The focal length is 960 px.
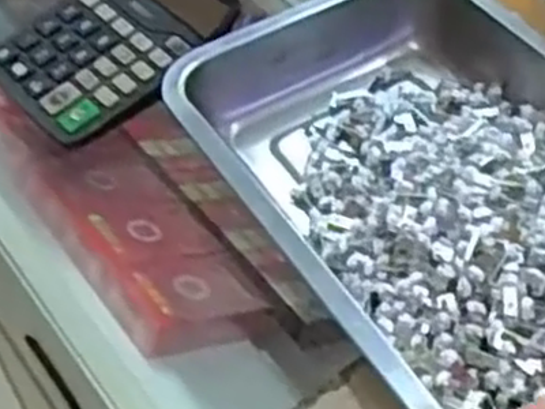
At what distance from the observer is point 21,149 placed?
2.059 ft

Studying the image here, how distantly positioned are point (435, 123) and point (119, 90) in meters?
0.191

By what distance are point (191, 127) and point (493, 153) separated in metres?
0.164

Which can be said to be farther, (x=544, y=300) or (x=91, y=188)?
(x=91, y=188)

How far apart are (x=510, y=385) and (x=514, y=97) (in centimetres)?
20.0

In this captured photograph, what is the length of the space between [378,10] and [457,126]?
0.103 metres

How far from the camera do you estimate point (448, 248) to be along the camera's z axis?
18.53 inches

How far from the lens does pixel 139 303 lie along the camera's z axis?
1.798 ft

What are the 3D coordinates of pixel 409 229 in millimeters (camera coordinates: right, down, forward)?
(69, 13, 483)

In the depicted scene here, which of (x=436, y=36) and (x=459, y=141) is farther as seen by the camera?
(x=436, y=36)

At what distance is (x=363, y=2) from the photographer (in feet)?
1.974

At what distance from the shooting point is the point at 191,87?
55.5 cm

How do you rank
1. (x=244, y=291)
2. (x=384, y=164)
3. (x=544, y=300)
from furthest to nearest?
(x=244, y=291) > (x=384, y=164) > (x=544, y=300)

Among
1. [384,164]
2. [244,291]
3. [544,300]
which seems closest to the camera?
[544,300]

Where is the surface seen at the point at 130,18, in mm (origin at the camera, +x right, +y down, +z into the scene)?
(-90, -118, 610)

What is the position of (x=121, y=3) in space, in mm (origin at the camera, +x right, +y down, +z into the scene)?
(-97, -130, 620)

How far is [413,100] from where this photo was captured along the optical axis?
580mm

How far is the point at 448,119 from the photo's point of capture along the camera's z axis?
1.834 feet

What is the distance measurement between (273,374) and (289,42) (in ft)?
0.664

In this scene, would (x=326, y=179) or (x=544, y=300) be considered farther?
(x=326, y=179)

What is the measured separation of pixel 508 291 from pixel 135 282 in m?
0.213

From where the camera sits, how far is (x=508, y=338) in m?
0.444

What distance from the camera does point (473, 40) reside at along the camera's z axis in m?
0.574
